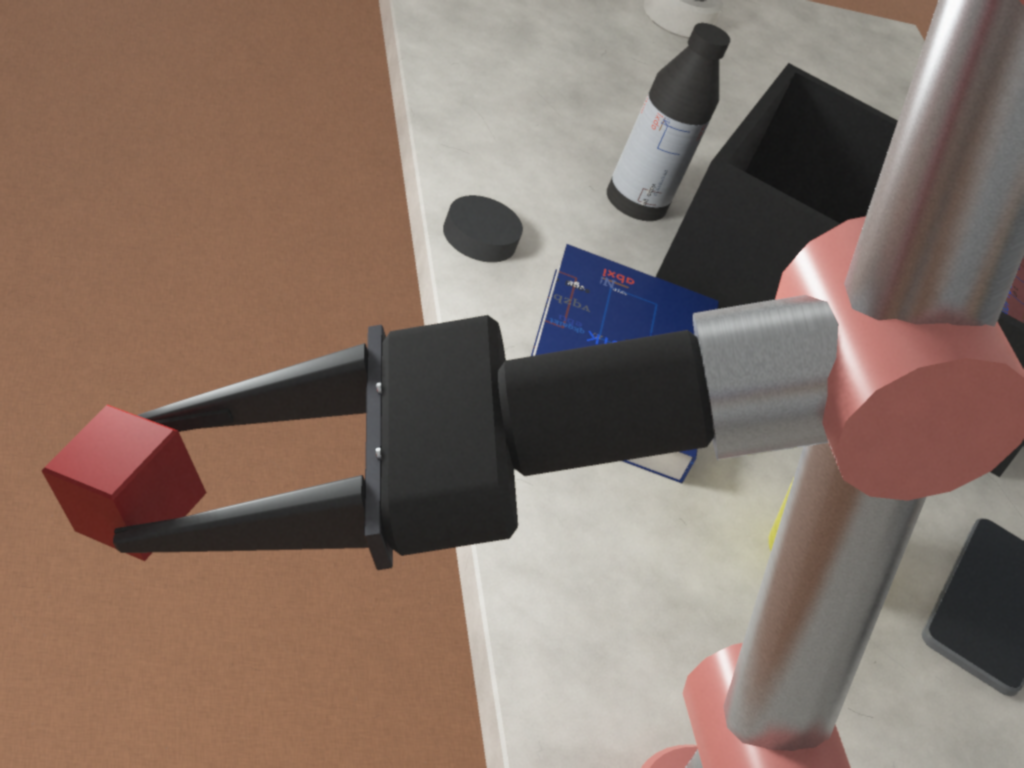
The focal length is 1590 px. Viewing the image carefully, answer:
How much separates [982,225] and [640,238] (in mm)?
770

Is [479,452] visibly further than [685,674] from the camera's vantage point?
No

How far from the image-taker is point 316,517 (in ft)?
1.822

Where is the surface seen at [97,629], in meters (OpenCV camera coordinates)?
(-0.416, 0.247, 1.601)

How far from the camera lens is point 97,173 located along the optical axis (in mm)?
2113

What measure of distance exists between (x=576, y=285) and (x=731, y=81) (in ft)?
1.456

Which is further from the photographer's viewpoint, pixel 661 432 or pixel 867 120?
pixel 867 120

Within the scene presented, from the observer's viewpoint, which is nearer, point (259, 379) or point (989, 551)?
point (259, 379)

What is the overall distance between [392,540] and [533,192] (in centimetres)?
76.1

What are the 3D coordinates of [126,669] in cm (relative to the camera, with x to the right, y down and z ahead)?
(-38.2, 28.3, 157.8)

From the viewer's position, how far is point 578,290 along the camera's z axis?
1.158 meters

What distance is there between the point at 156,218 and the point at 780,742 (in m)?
1.504

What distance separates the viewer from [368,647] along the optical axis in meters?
1.690

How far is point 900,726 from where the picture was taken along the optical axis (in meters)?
0.984

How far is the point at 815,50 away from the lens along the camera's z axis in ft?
5.303

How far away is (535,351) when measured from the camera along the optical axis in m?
1.120

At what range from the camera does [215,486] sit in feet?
5.857
